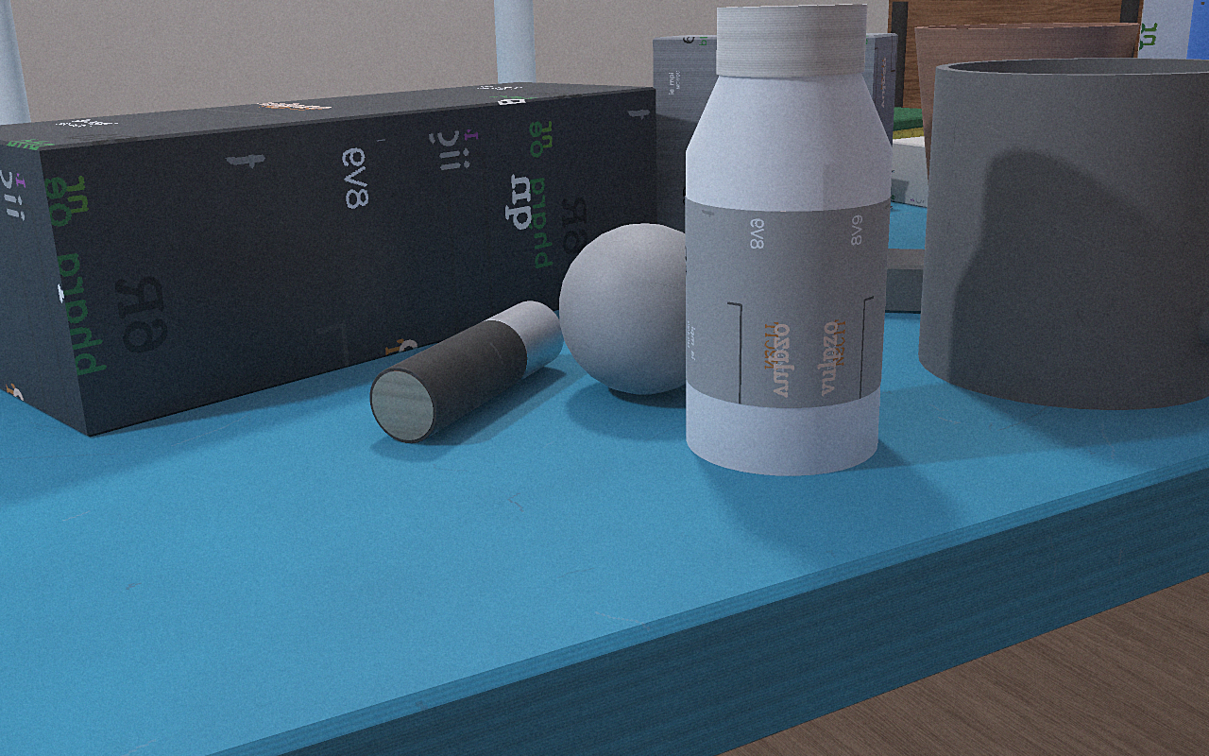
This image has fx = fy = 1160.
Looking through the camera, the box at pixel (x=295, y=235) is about 11.9 inches away.
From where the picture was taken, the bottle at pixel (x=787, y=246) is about 8.9 inches away.
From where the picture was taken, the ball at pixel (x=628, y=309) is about 10.7 inches away.
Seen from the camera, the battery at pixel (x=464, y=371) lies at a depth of 10.7 inches.
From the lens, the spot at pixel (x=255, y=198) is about 11.5 inches away.
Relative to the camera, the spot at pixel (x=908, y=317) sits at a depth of 14.2 inches.
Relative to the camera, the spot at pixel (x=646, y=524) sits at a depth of 8.7 inches.
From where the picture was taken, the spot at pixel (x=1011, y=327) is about 11.0 inches away.
